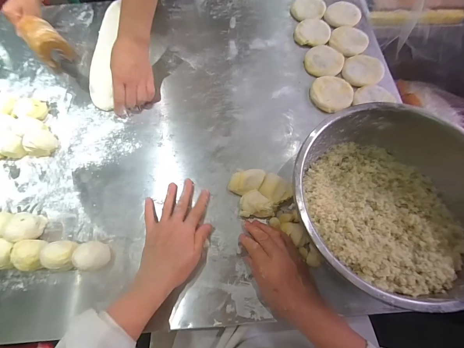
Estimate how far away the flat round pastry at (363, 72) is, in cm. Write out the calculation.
Opposite edges: (341, 71), (385, 71)
True size ≈ 9.9 cm
Apparent size = 385 - 341 = 44 px
Focal length ≈ 230 px
Distance from the camera = focal length · true size / apparent size = 230 · 9.9 / 44 = 51.8 cm
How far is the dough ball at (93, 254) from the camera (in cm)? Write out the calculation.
Opposite edges: (71, 256), (111, 256)
True size ≈ 6.5 cm
Apparent size = 111 - 71 = 40 px
Distance from the camera = focal length · true size / apparent size = 230 · 6.5 / 40 = 37.4 cm
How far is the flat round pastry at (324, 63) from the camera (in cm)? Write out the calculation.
Opposite edges: (303, 60), (344, 60)
True size ≈ 9.5 cm
Apparent size = 344 - 303 = 41 px
Distance from the camera = focal length · true size / apparent size = 230 · 9.5 / 41 = 53.3 cm
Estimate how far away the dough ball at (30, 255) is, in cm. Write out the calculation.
Opposite edges: (10, 261), (47, 242)
True size ≈ 6.9 cm
Apparent size = √((47 - 10)² + (261 - 242)²) = 42 px
Distance from the camera = focal length · true size / apparent size = 230 · 6.9 / 42 = 37.8 cm
